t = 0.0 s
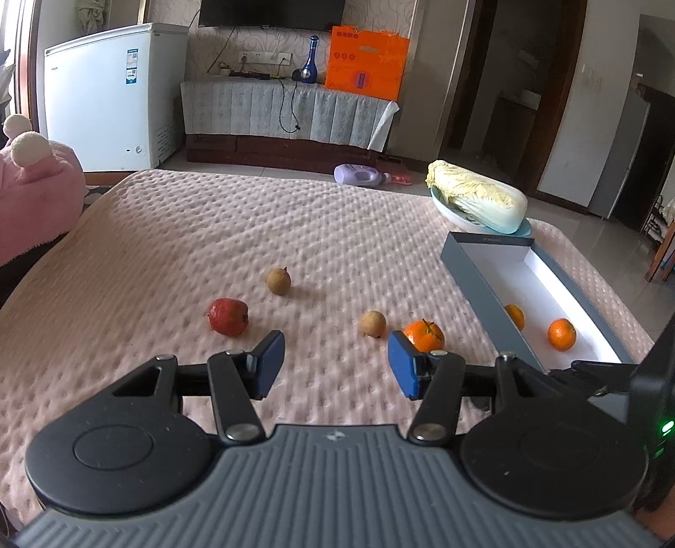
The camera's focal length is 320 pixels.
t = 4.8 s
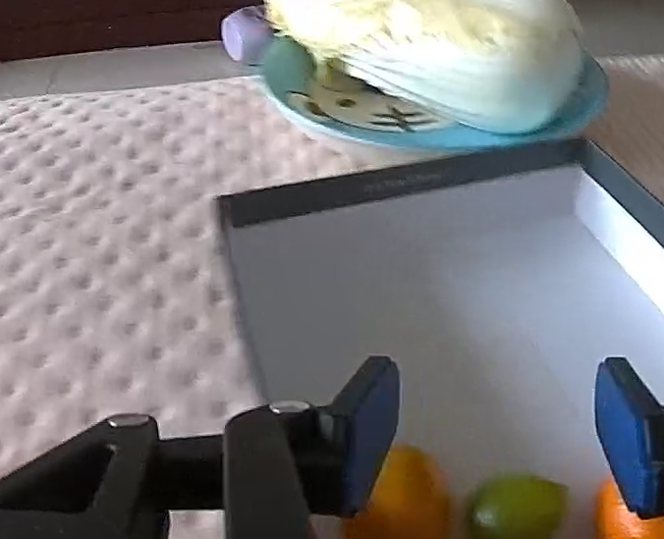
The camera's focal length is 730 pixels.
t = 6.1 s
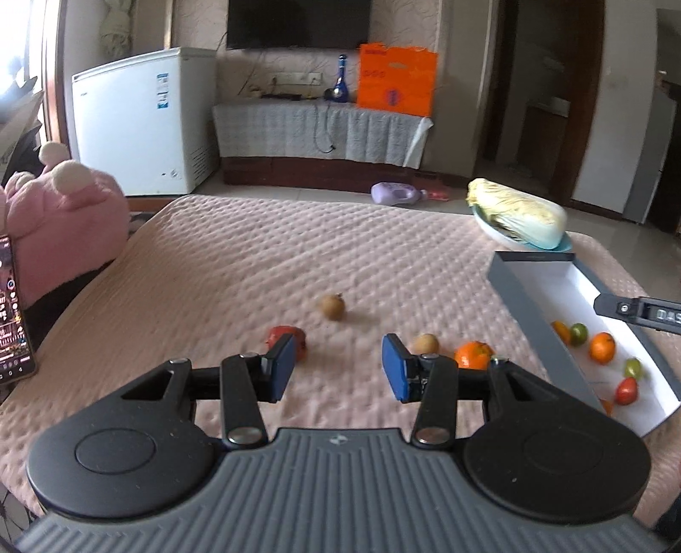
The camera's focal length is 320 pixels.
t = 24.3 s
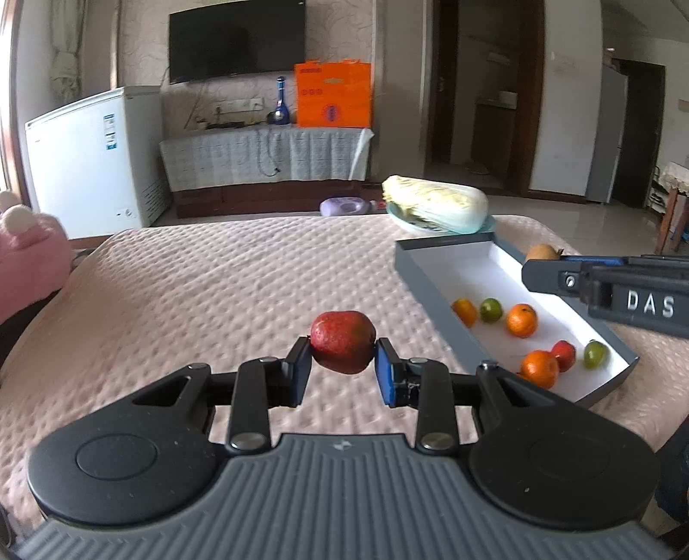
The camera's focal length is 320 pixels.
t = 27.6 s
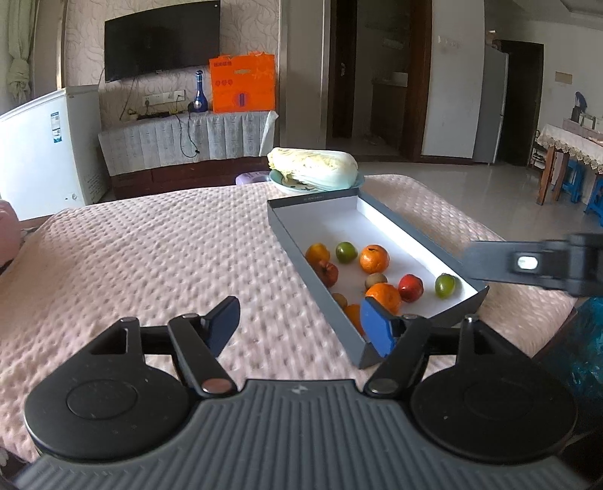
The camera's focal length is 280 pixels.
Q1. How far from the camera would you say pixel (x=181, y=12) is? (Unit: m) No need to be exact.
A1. 1.4 m

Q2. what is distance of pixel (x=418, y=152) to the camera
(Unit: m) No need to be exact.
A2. 2.6 m

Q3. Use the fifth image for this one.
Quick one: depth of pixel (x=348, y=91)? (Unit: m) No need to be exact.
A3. 3.2 m

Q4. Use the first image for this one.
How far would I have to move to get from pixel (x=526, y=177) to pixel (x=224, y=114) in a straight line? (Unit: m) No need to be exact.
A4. 2.5 m

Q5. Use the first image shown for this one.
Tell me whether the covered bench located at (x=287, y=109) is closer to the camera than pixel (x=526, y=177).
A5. Yes

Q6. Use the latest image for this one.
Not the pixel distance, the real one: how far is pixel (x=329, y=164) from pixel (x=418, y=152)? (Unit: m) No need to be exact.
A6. 2.4 m

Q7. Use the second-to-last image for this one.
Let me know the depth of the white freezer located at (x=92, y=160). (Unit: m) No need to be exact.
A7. 1.3 m

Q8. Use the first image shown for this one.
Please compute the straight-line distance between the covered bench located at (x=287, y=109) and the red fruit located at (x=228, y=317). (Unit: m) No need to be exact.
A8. 1.6 m

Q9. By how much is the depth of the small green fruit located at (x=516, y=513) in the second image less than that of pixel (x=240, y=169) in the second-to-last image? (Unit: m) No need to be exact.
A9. 1.5 m

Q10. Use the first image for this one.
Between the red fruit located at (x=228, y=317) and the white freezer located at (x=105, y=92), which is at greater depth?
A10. The white freezer

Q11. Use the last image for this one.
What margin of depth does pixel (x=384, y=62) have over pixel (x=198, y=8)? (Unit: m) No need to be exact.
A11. 1.6 m

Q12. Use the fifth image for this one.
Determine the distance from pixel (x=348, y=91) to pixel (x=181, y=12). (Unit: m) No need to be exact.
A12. 2.3 m

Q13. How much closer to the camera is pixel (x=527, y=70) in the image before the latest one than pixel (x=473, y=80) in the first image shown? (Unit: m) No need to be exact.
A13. 0.8 m

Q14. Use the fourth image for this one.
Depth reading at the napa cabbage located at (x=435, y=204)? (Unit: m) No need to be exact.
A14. 0.5 m

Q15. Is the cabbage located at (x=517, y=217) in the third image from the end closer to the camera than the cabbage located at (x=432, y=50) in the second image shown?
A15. No

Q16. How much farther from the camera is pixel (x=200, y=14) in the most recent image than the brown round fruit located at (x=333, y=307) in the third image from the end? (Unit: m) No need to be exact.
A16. 1.2 m

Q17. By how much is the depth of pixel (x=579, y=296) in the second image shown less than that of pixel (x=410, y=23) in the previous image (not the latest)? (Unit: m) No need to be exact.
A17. 1.4 m

